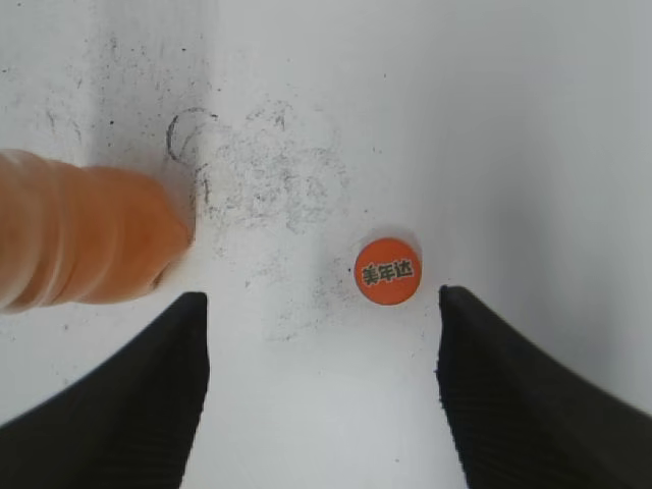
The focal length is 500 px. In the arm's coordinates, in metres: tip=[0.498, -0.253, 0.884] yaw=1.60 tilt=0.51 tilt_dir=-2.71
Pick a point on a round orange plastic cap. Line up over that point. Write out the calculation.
Round orange plastic cap: pixel (388, 265)
Going straight down, the gripper lands at: (367, 292)
Gap right in the picture ≈ 0.009 m
Gap up in the picture ≈ 0.012 m
Picture right, in the arm's axes = (cos(yaw), sin(yaw)) = (cos(1.60), sin(1.60)) = (-0.029, 1.000)
Picture up, in the arm's axes = (-sin(yaw), cos(yaw)) = (-1.000, -0.029)
Move = gap right · picture right + gap up · picture up = 0.009 · (-0.029, 1.000) + 0.012 · (-1.000, -0.029) = (-0.012, 0.009) m
Target = tip + move = (0.498, -0.253) + (-0.012, 0.009) = (0.486, -0.244) m
Length of the move = √((-0.012)² + 0.009²) = 0.015 m
Lined up before the move (within 0.02 m)? 0.015 < 0.02, so yes
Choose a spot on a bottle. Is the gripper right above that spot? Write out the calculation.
Bottle: pixel (92, 234)
Going straight down, the gripper lands at: (367, 292)
Gap right in the picture ≈ -0.087 m
Gap up in the picture ≈ 0.026 m
Picture right, in the arm's axes = (cos(yaw), sin(yaw)) = (cos(1.60), sin(1.60)) = (-0.029, 1.000)
Picture up, in the arm's axes = (-sin(yaw), cos(yaw)) = (-1.000, -0.029)
Move = gap right · picture right + gap up · picture up = -0.087 · (-0.029, 1.000) + 0.026 · (-1.000, -0.029) = (-0.023, -0.088) m
Target = tip + move = (0.498, -0.253) + (-0.023, -0.088) = (0.475, -0.341) m
Length of the move = √((-0.023)² + (-0.088)²) = 0.091 m
Lined up (within 0.02 m)? 0.091 ≥ 0.02, so no
